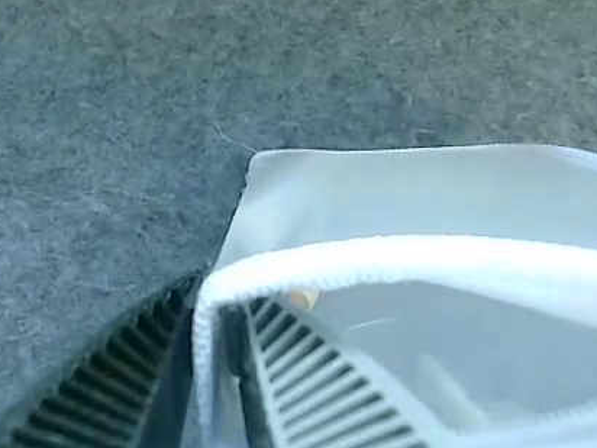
* **closest to lens, point x=148, y=438 or point x=106, y=287:** point x=148, y=438
* **point x=42, y=34 camera depth (centimetres):** 28.4
* **farther from viewpoint point x=294, y=137 vs point x=307, y=419:** point x=294, y=137
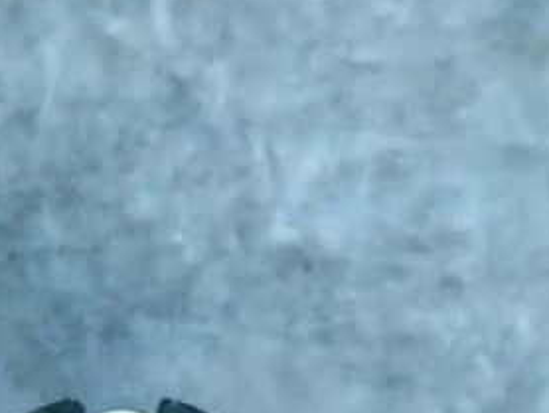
* **point x=318, y=153 camera depth (centimetres):** 11.9
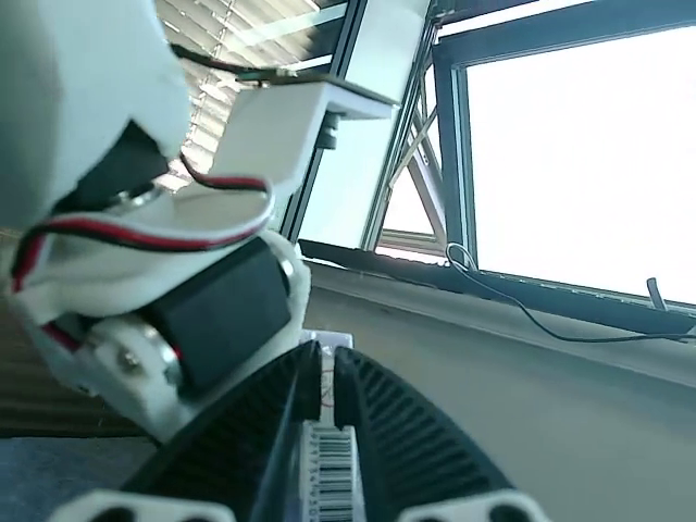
* **point x=650, y=411 camera depth (centimetres):** 36.9
